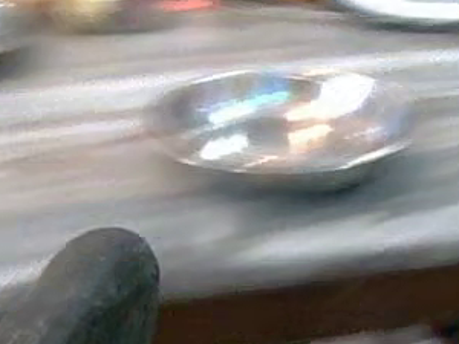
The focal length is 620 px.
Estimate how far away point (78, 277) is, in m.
0.081
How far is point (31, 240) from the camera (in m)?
0.290
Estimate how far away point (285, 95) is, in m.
0.410
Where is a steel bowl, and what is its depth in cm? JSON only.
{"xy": [319, 130], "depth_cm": 39.7}
